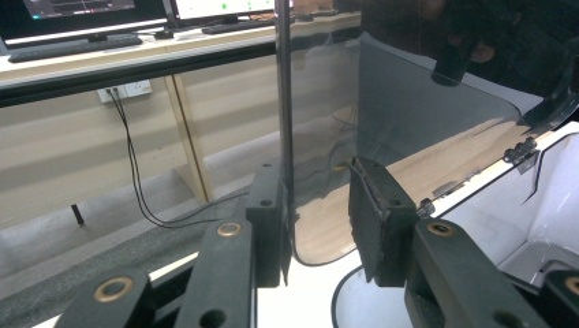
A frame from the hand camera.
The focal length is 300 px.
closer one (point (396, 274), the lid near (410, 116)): point (396, 274)
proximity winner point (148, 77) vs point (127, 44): point (148, 77)
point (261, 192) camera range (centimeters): 8.4
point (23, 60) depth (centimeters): 102.1
